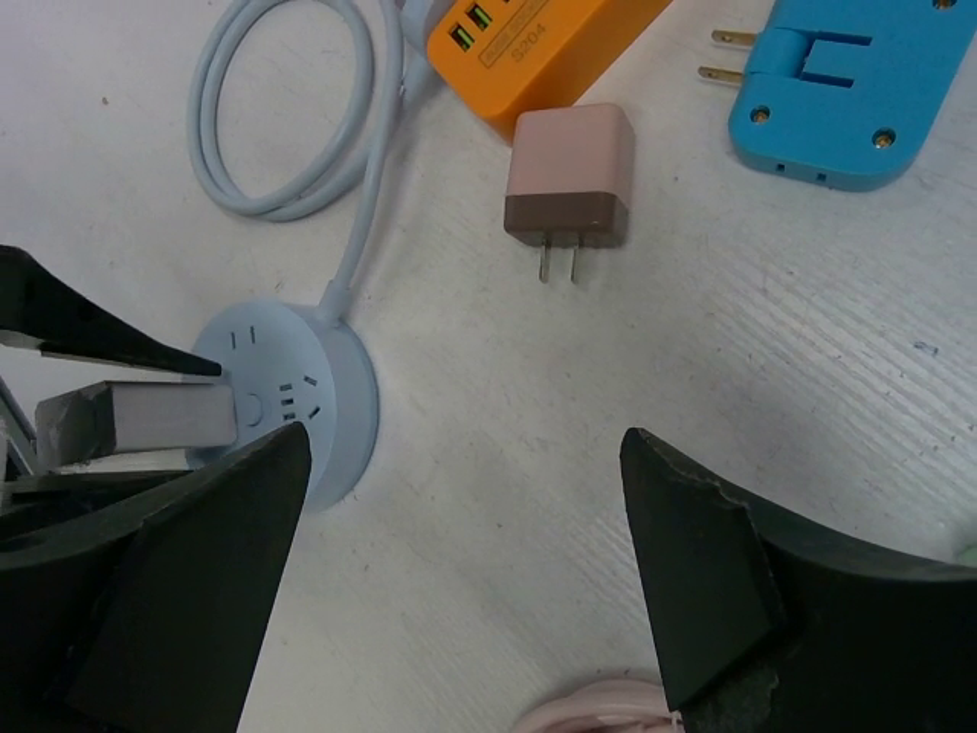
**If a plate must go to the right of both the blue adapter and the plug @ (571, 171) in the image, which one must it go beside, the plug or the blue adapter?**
the blue adapter

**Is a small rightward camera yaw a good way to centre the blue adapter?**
yes

